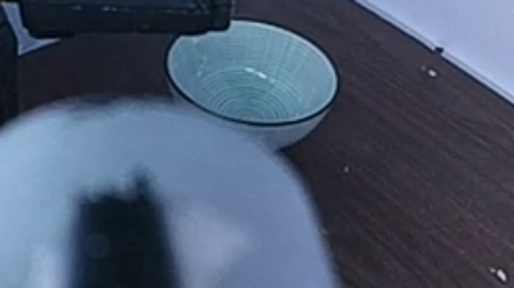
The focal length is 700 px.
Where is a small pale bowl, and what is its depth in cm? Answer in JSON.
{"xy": [258, 77], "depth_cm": 48.1}
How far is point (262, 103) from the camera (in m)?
0.475
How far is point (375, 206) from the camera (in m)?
0.447
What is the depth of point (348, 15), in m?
0.633
